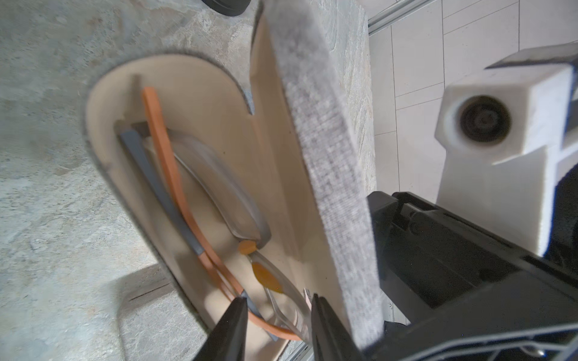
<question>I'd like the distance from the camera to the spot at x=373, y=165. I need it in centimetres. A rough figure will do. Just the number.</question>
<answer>61</answer>
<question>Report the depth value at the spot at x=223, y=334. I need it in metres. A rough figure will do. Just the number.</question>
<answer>0.07</answer>
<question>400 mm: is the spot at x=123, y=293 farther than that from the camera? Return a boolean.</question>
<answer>False</answer>
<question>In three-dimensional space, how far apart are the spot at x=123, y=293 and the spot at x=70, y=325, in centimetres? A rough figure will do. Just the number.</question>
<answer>4</answer>
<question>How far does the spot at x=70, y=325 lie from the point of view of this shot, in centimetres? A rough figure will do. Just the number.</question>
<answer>16</answer>
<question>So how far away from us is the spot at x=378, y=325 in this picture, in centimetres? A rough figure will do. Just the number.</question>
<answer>7</answer>
